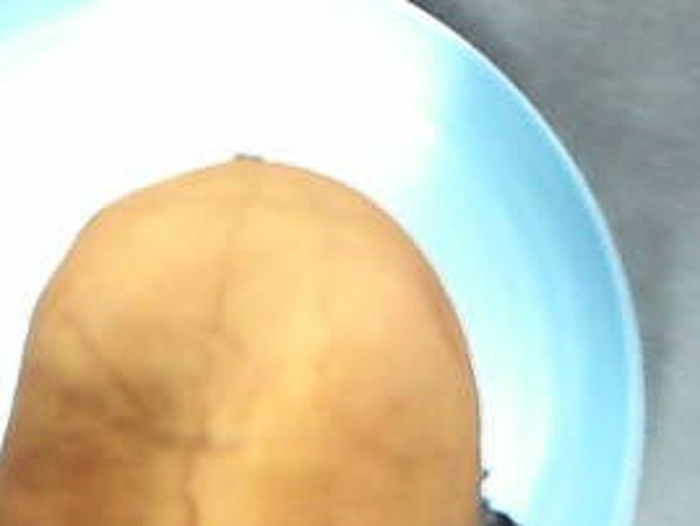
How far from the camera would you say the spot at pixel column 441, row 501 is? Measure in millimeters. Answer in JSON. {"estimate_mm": 112}
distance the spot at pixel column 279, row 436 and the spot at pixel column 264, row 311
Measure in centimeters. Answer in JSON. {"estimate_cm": 1.2}
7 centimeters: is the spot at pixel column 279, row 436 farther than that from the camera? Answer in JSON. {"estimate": true}
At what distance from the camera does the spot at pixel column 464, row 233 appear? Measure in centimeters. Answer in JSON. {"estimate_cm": 27.6}
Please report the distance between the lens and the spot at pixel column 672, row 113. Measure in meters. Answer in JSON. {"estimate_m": 0.288}
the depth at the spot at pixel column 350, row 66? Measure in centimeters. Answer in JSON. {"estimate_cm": 26.9}
